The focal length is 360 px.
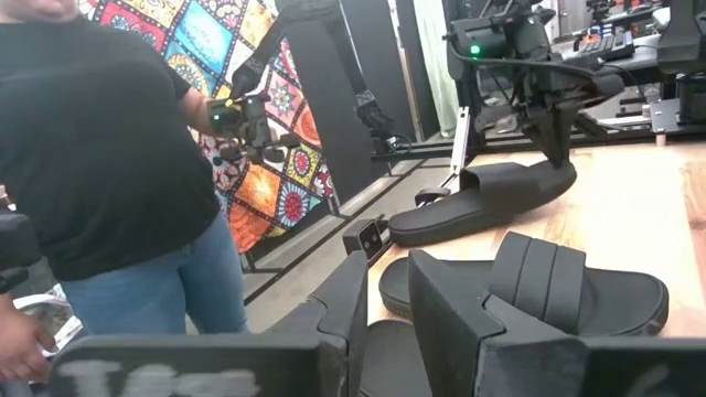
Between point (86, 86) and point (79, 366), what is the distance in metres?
0.696

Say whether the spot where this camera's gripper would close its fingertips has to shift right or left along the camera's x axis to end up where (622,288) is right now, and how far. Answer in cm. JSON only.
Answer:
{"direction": "right", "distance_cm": 21.1}

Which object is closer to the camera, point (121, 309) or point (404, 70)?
point (121, 309)

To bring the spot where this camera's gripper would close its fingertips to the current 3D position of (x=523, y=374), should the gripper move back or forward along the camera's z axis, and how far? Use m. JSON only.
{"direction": "back", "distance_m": 0.061}

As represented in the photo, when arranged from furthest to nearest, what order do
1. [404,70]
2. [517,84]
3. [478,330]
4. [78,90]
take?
[404,70]
[78,90]
[517,84]
[478,330]

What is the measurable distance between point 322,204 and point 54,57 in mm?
2412

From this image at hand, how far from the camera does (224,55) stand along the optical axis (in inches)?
85.95

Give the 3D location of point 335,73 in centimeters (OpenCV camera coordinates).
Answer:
(-15.5, -106.4, 297.9)

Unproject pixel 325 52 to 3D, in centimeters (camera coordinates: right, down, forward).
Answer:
(-23.1, -120.4, 289.1)

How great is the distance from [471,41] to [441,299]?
46.2 centimetres

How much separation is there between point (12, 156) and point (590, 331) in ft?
2.495

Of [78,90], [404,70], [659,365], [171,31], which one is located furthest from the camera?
[404,70]

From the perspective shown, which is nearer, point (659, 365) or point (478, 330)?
point (659, 365)

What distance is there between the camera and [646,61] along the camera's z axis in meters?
0.926

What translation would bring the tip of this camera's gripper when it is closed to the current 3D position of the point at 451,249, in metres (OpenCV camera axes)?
(0.114, 0.044, 0.350)

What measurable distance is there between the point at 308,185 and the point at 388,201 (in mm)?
772

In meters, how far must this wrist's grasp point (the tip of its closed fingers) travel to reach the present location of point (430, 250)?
0.377

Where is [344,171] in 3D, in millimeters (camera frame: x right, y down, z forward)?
(-86, -262, 3181)

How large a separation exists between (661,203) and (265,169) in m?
2.273

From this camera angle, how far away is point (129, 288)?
0.647 meters

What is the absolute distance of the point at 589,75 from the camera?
0.426 meters

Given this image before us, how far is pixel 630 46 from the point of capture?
40.12 inches

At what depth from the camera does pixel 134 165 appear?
0.618 metres

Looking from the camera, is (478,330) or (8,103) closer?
(478,330)

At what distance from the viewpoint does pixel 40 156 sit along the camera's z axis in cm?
54.5

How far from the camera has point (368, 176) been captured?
11.142ft

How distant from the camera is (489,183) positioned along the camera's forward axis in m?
0.455
